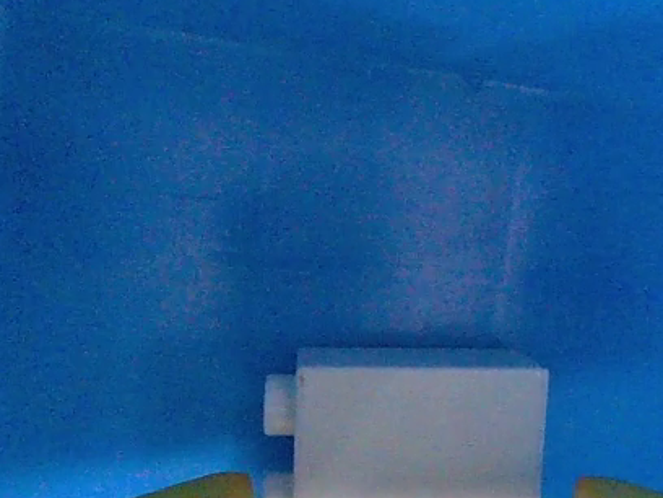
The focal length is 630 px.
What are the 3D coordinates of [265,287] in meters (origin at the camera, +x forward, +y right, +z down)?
(0.104, -0.010, 0.006)

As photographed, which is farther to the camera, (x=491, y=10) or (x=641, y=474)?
(x=641, y=474)

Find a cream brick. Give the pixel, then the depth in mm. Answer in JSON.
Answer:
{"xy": [420, 449], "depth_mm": 91}

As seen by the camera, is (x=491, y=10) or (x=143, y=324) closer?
(x=491, y=10)

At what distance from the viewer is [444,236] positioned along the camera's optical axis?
0.347 ft

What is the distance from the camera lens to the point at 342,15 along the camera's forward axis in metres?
0.09

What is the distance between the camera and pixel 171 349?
0.10 m

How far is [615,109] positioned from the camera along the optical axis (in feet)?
0.35

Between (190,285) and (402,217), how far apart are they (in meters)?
0.04

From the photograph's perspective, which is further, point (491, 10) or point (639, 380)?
point (639, 380)

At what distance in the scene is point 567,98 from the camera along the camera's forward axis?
0.348 feet

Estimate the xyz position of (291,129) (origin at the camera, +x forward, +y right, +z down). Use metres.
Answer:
(0.102, -0.006, -0.019)

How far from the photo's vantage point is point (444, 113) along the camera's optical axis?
10.5cm

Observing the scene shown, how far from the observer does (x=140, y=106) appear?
10.0 centimetres

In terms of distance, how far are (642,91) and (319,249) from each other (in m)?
0.06

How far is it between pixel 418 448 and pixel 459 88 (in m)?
0.06

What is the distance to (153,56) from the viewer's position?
0.330 feet

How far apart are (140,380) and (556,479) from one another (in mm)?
74
